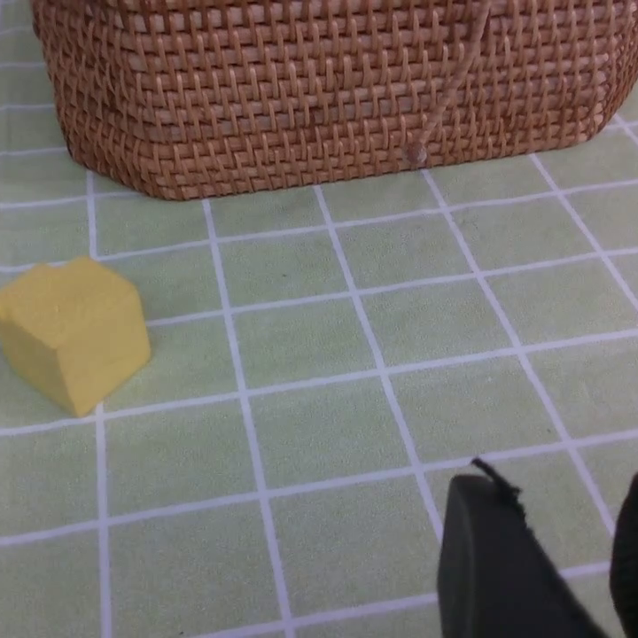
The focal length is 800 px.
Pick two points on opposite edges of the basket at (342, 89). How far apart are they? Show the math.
True span ≈ 24.6 cm
Edges: (54, 100), (625, 100)
Apparent span = 625 − 54 = 571 px
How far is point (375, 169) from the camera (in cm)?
33.8
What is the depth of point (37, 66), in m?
0.420
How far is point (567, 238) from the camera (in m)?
0.311
